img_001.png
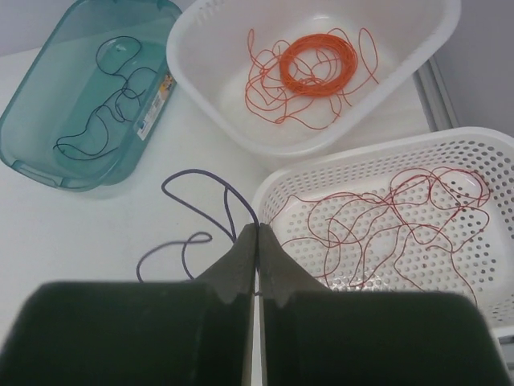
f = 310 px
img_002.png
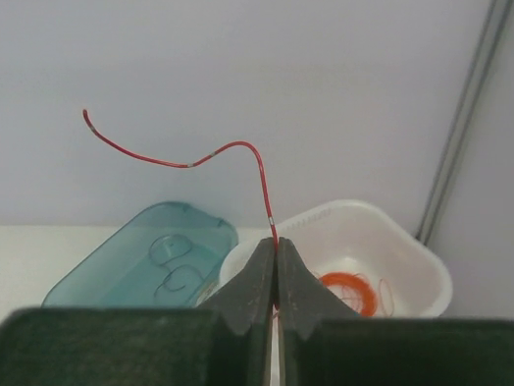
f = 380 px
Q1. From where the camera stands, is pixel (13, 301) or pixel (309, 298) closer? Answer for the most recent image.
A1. pixel (309, 298)

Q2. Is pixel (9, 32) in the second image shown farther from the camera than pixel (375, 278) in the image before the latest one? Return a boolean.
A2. true

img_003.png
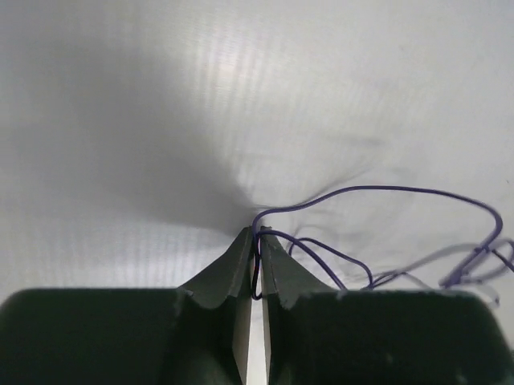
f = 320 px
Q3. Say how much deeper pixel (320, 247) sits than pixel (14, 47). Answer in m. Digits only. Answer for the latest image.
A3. 0.084

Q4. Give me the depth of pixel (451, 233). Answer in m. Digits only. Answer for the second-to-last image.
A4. 0.748

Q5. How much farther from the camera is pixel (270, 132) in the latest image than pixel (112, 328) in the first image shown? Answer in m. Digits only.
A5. 0.098

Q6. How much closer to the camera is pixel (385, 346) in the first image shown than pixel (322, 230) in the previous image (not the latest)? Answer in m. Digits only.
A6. 0.741

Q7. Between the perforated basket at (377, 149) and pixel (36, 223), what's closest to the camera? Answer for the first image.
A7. perforated basket at (377, 149)

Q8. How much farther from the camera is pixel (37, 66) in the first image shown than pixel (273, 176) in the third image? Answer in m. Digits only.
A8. 0.410

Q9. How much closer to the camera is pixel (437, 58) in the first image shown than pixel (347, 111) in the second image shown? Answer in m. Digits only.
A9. 0.146

